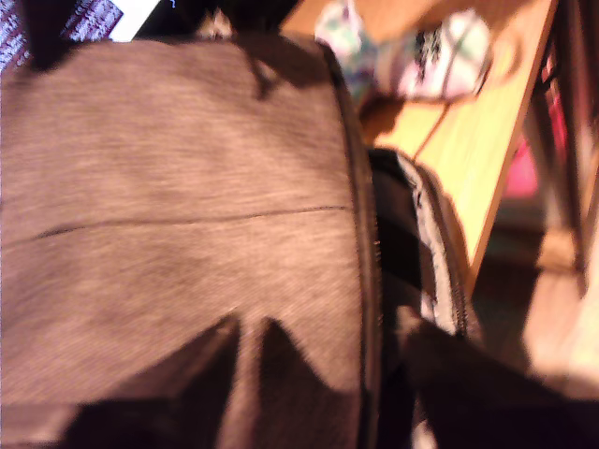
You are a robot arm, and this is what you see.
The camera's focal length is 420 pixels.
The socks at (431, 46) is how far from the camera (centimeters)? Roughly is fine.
I'd estimate 35 centimetres.
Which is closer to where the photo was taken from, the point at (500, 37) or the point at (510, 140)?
It looks like the point at (510, 140) is nearer.
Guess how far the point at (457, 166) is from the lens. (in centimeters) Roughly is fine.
34 centimetres from the camera.
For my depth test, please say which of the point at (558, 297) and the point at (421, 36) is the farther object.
The point at (558, 297) sits farther back.
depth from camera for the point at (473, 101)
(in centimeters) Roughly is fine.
Estimated at 36 centimetres.
